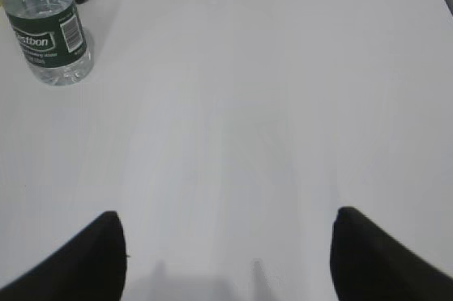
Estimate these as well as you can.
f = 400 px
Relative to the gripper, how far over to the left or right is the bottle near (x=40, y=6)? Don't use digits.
Left: fifteen centimetres.
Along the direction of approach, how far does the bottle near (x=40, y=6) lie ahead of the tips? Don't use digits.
Twenty-six centimetres.
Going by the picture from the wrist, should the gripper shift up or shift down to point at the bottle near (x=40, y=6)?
Up.
